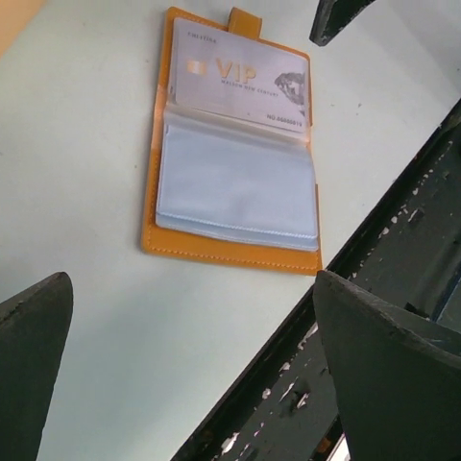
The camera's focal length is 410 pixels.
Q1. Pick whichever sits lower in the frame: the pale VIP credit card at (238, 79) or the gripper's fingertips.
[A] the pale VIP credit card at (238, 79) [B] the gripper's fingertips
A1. B

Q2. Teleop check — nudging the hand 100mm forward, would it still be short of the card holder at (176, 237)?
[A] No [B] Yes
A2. A

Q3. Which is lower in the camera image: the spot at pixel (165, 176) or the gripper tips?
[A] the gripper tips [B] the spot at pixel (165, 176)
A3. A

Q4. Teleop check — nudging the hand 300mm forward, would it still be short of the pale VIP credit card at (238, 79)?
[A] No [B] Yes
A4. A

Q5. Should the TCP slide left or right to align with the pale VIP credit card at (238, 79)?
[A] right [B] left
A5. A

